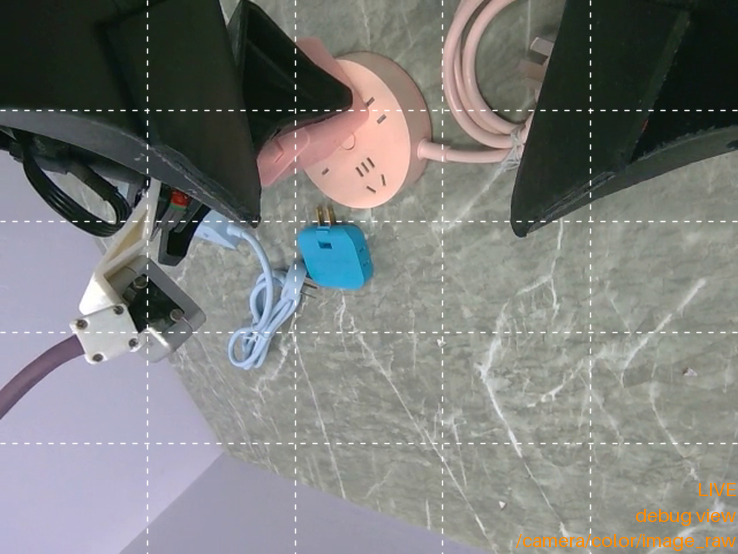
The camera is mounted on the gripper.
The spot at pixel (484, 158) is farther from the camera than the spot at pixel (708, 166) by 5 cm.
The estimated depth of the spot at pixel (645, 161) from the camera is 9 cm.
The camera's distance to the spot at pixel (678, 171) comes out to 23 cm.
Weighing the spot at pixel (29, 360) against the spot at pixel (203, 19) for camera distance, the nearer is the spot at pixel (203, 19).
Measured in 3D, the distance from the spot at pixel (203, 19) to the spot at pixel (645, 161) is 10 cm.
